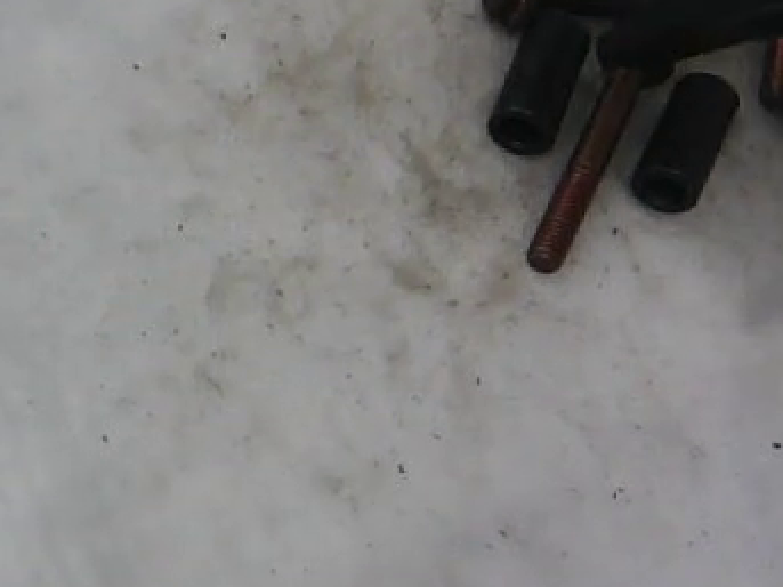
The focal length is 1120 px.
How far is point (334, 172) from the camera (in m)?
0.29
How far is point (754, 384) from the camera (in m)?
0.29
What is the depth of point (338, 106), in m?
0.29
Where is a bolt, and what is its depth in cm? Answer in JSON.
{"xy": [576, 193], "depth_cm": 28.9}
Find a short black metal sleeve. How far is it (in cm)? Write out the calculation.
Pixel: (676, 161)
Edge pixels: (656, 210), (716, 77)
Size in pixels = √((716 - 656)² + (210 - 77)²) = 146 px
Actual size ≈ 3.8 cm
Distance from the camera = focal length · actual size / size in pixels = 1120 · 3.8 / 146 = 29.2 cm
